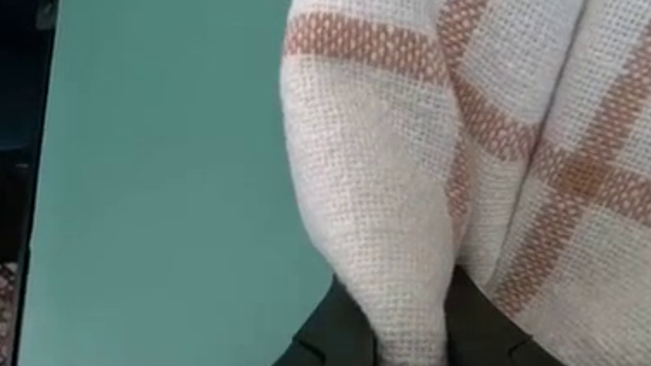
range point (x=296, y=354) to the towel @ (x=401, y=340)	1.9 cm
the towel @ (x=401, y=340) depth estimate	8.1 cm
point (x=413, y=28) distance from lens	10.1 cm
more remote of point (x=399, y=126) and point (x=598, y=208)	point (x=598, y=208)
